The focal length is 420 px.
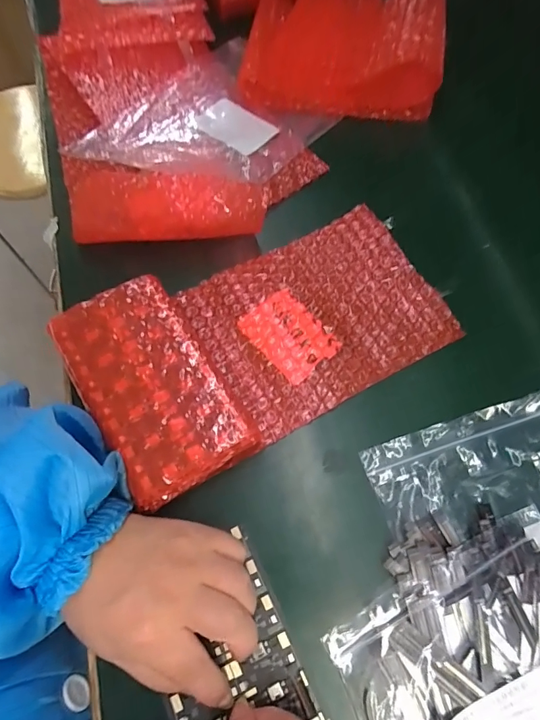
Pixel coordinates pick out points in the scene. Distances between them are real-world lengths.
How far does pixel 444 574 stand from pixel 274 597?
102 millimetres

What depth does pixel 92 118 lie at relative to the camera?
43.2cm

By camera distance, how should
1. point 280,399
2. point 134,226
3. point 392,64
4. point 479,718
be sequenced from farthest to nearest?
point 392,64 → point 134,226 → point 280,399 → point 479,718

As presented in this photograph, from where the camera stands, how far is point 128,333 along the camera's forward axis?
297 mm

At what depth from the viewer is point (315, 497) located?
264mm

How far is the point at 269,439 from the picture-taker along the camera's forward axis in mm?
285

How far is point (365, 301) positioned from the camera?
333 millimetres

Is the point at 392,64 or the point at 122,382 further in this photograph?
the point at 392,64

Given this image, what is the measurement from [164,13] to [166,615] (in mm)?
521

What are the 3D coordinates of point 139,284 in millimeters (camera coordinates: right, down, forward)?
(-93, -51, 314)

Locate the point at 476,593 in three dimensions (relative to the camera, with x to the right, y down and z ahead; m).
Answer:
(0.122, 0.138, 0.224)

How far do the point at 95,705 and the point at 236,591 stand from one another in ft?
0.355

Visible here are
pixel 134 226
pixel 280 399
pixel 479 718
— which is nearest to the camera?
pixel 479 718

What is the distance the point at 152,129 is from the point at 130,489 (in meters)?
0.330

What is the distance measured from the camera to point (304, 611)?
234mm

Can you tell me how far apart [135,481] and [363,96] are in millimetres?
406

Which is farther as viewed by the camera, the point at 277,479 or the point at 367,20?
the point at 367,20

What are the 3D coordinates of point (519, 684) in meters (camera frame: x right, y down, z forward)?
(0.137, 0.178, 0.201)

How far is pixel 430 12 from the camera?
42.2cm

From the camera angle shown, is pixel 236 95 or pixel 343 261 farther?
pixel 236 95

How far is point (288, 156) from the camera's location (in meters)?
0.400

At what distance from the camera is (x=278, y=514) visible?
0.260 m

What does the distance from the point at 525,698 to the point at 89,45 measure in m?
0.612
